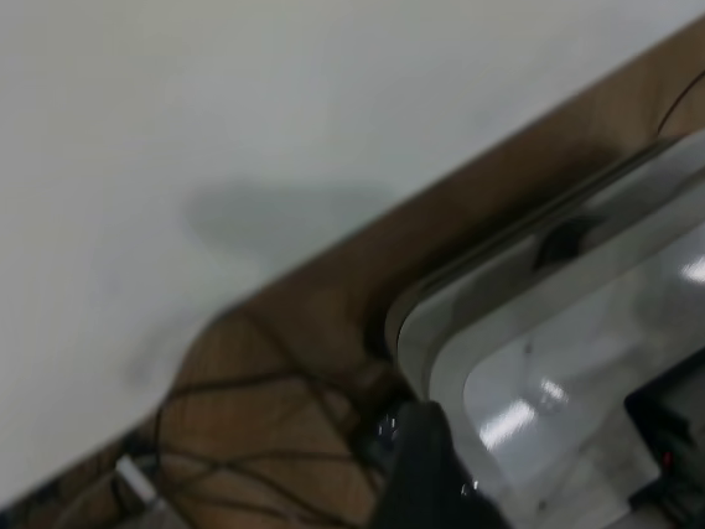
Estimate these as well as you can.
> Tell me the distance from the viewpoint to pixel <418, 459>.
About 104 millimeters
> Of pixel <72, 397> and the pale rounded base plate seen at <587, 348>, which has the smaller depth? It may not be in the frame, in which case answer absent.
Pixel <72, 397>
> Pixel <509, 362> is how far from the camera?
About 728 millimeters
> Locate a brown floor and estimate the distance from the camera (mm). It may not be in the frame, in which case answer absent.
<316, 348>, 1105 millimeters
